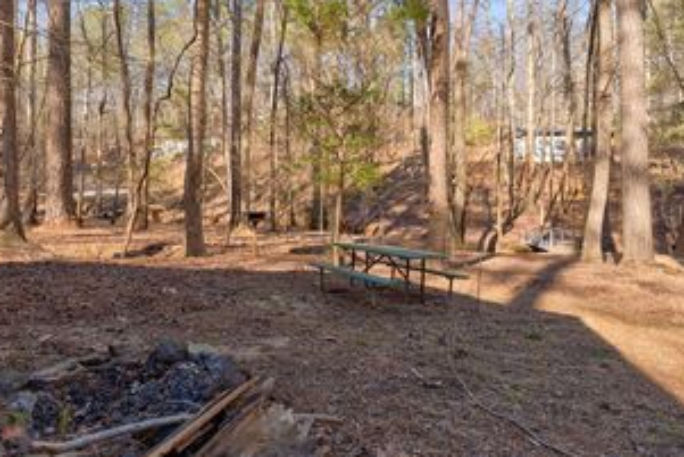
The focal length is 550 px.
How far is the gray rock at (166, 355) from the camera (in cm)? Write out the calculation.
Opposite edges: (144, 369), (187, 343)
True size ≈ 29.3 cm
Size in the image = √((187 - 144)² + (369 - 343)²) = 50 px
Distance = focal length · true size / size in the image = 550 · 29.3 / 50 = 322.3 cm
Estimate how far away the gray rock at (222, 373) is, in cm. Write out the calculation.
Opposite edges: (211, 386), (247, 374)
True size ≈ 20.3 cm
Size in the image = √((247 - 211)² + (386 - 374)²) = 38 px
Distance = focal length · true size / size in the image = 550 · 20.3 / 38 = 293.8 cm
